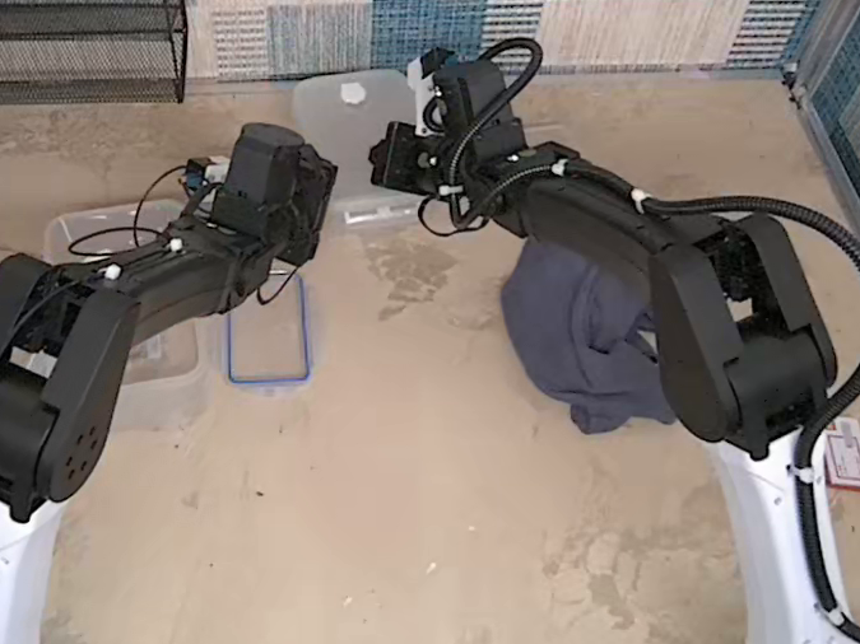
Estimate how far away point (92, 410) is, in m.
0.566
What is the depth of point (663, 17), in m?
1.204
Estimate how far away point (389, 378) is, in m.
0.980
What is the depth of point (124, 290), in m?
0.611
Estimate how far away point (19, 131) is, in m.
1.195
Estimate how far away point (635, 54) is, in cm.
125.0
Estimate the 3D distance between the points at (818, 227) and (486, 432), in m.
0.454
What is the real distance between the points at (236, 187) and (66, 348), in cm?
27.6
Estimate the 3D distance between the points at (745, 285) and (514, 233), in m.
0.197
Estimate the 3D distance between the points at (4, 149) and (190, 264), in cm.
54.1
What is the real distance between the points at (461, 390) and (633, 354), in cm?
16.9
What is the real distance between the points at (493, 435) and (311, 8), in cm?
55.0
